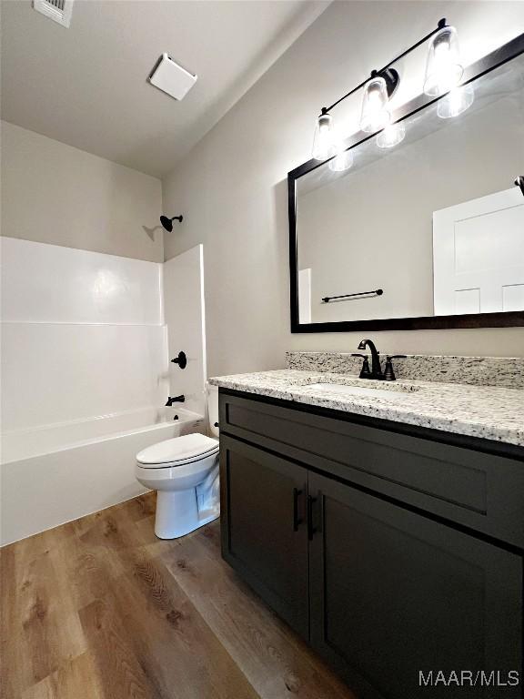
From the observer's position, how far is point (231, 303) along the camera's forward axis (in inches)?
82.4

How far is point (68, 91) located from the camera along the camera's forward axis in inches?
74.9

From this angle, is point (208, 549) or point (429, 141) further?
point (208, 549)

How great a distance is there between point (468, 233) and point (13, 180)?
2.87 m

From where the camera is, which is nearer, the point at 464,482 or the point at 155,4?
the point at 464,482

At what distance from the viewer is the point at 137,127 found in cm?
223

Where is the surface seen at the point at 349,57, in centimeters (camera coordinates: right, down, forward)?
(40, -132, 134)

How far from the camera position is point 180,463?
156 centimetres

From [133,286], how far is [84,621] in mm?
2345

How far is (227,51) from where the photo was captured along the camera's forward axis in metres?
1.67

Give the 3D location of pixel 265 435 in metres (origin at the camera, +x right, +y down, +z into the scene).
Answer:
(0.01, 0.31, 1.08)

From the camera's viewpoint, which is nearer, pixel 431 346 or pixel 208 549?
pixel 431 346

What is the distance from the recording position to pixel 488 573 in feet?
1.90

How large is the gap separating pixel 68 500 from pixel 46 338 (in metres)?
1.19

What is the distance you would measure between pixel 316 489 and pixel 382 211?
3.74ft

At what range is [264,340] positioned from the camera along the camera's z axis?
186cm

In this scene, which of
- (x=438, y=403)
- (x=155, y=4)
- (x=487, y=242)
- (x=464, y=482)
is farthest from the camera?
(x=155, y=4)

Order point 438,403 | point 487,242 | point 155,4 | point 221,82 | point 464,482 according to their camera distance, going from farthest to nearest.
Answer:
point 221,82 → point 155,4 → point 487,242 → point 438,403 → point 464,482

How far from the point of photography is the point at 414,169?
1178 millimetres

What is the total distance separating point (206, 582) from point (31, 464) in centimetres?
121

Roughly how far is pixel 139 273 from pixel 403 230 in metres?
2.35

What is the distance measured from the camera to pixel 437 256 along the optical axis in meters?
1.12

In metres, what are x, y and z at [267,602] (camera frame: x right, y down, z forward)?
(0.02, 0.94, 1.10)
